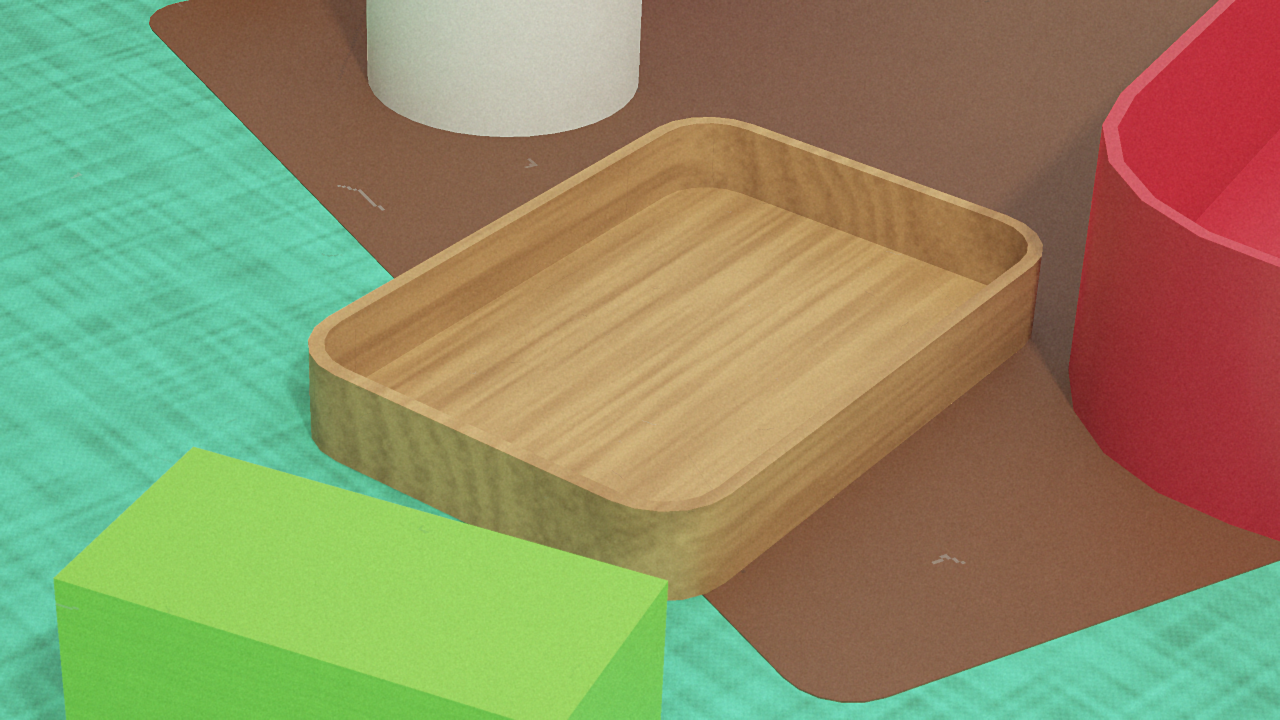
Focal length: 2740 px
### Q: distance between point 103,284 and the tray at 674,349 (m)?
Around 0.111 meters, point to point.

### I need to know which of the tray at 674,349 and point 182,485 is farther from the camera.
The farther one is the tray at 674,349.

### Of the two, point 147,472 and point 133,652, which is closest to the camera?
Should be point 133,652.

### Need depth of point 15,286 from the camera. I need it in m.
It's 0.521 meters away.

